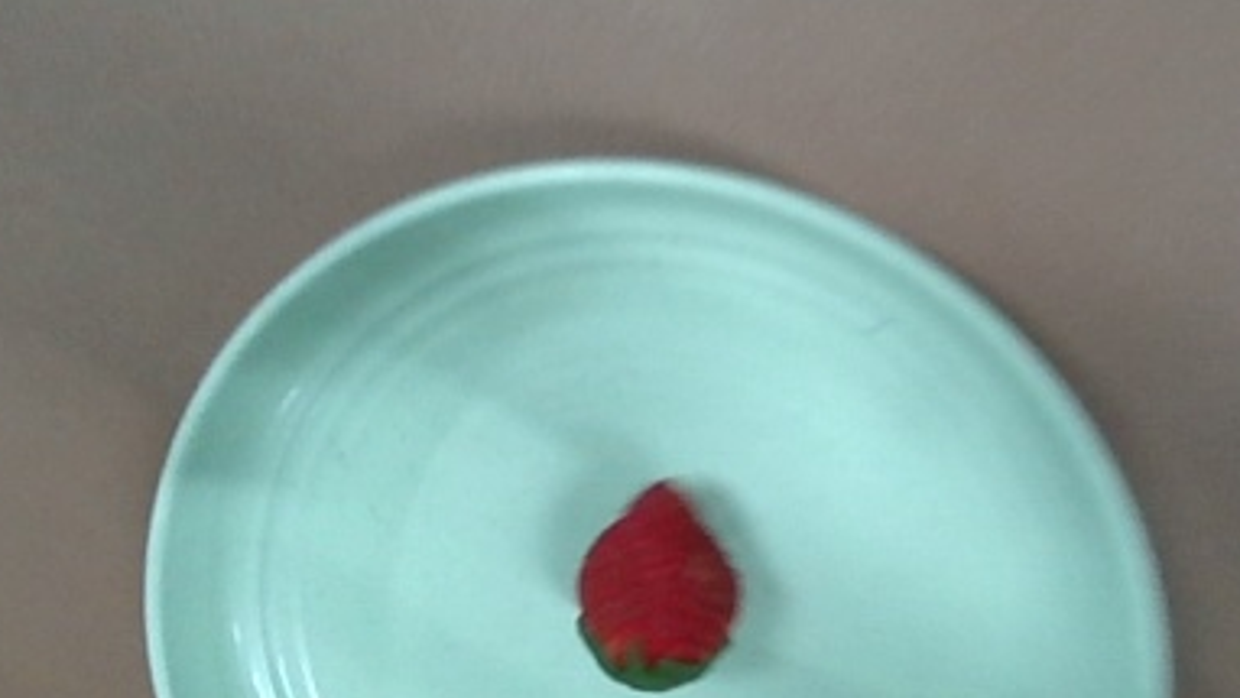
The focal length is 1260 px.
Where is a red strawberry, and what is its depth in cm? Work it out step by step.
Position in the image: (654, 576)
Endpoints: (601, 532), (709, 662)
Span in the image = √((709 − 601)² + (662 − 532)²) = 169 px
True span ≈ 3.2 cm
Distance = focal length × true span / span in the image = 1260 × 3.2 / 169 = 23.9 cm
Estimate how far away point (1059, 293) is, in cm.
23.7
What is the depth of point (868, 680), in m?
0.25
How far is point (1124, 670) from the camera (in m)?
0.23
